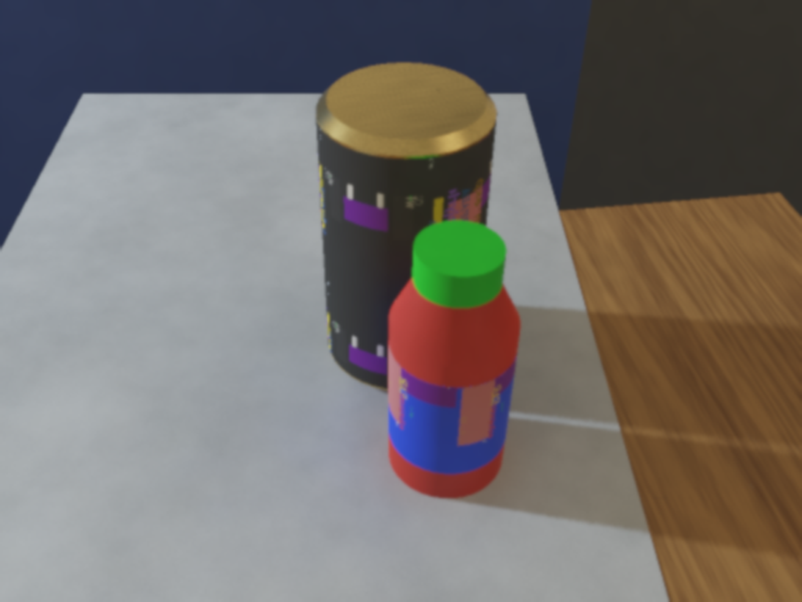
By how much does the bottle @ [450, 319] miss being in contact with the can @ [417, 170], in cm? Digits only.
0.8
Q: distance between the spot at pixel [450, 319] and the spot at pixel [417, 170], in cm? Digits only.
5.4
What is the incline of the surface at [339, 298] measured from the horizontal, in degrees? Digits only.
90
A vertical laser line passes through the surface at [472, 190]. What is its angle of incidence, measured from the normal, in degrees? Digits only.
90
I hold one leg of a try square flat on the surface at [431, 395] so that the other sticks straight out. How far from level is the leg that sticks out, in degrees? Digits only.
0
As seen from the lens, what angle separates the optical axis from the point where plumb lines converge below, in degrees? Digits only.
49
